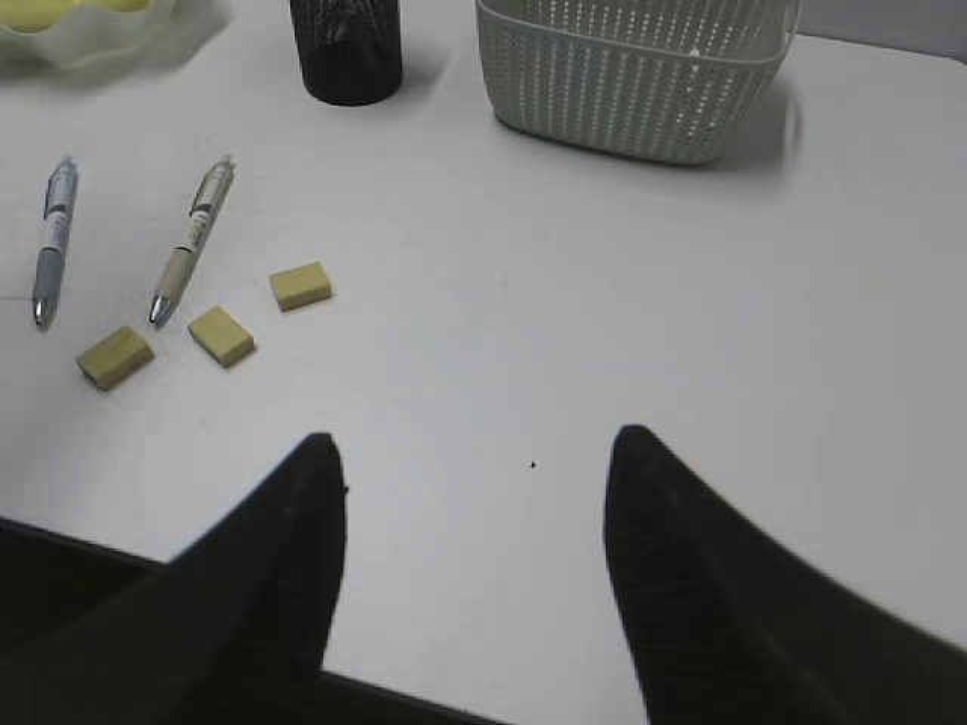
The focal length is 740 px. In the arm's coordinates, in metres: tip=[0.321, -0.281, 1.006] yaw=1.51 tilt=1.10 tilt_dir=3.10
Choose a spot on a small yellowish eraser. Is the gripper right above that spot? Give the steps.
Small yellowish eraser: pixel (227, 340)
Spot straight below the gripper: below the picture
Offset right in the picture ≈ -0.134 m
Offset up in the picture ≈ 0.191 m
Picture right, in the arm's axes = (cos(yaw), sin(yaw)) = (cos(1.51), sin(1.51)) = (0.061, 0.998)
Picture up, in the arm's axes = (-sin(yaw), cos(yaw)) = (-0.998, 0.061)
Move = offset right · picture right + offset up · picture up = -0.134 · (0.061, 0.998) + 0.191 · (-0.998, 0.061) = (-0.199, -0.122) m
New position = tip + move = (0.321, -0.281) + (-0.199, -0.122) = (0.122, -0.403) m
Length of the move = √((-0.199)² + (-0.122)²) = 0.233 m
Lined up (within 0.02 m)? 0.233 ≥ 0.02, so no
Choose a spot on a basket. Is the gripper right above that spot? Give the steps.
Basket: pixel (645, 79)
Spot straight below the gripper: below the picture
Offset right in the picture ≈ 0.104 m
Offset up in the picture ≈ 0.348 m
Picture right, in the arm's axes = (cos(yaw), sin(yaw)) = (cos(1.51), sin(1.51)) = (0.061, 0.998)
Picture up, in the arm's axes = (-sin(yaw), cos(yaw)) = (-0.998, 0.061)
Move = offset right · picture right + offset up · picture up = 0.104 · (0.061, 0.998) + 0.348 · (-0.998, 0.061) = (-0.341, 0.125) m
New position = tip + move = (0.321, -0.281) + (-0.341, 0.125) = (-0.020, -0.156) m
Length of the move = √((-0.341)² + 0.125²) = 0.363 m
Lined up (within 0.02 m)? 0.363 ≥ 0.02, so no
